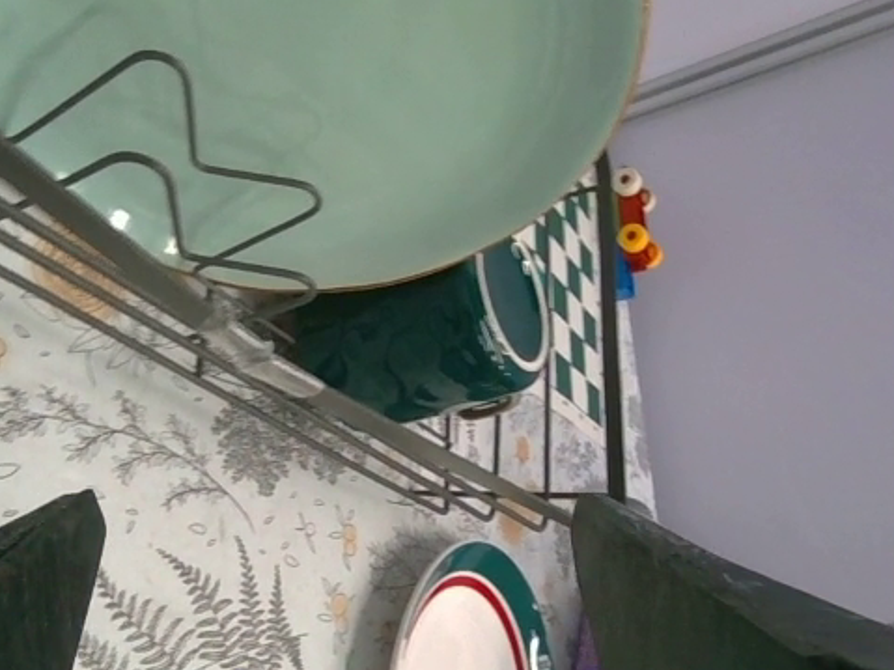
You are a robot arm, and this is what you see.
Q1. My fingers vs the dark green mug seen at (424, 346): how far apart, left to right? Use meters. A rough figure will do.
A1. right: 0.04 m

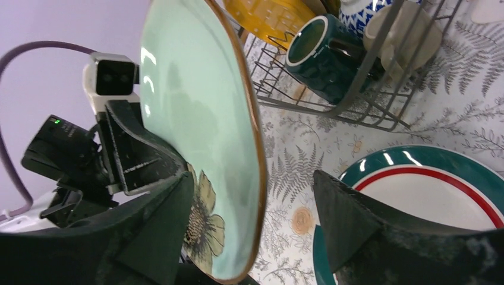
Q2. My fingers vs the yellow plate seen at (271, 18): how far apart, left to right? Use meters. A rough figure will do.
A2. right: 0.03 m

